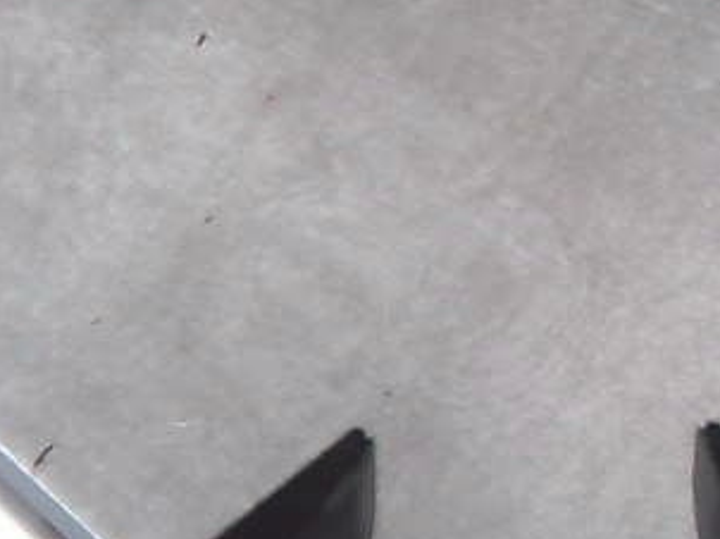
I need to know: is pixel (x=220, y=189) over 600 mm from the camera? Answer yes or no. No.
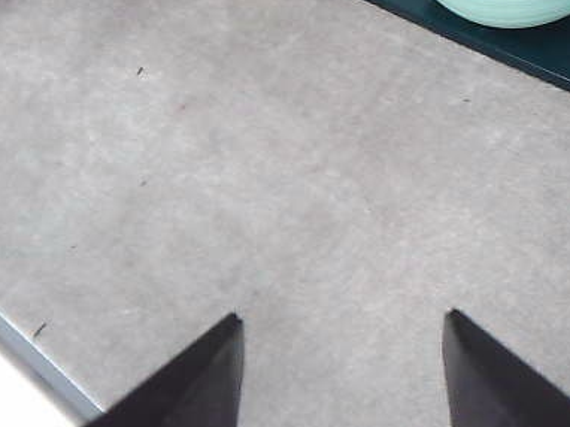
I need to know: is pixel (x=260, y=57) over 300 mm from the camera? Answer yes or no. Yes.
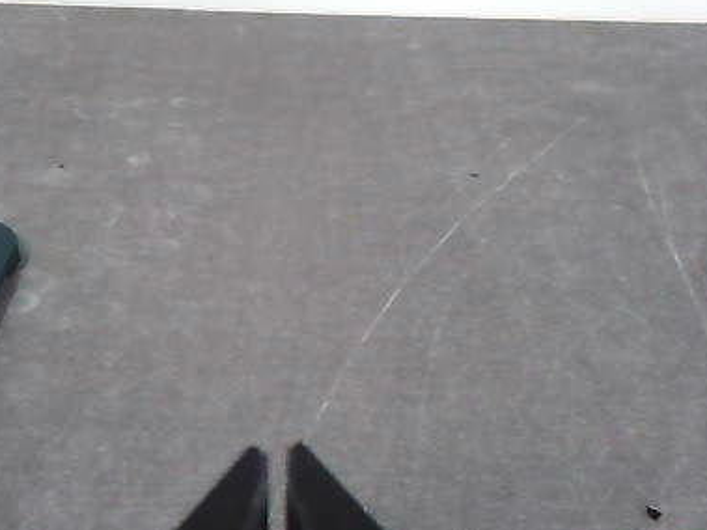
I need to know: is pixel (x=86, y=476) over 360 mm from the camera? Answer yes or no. No.
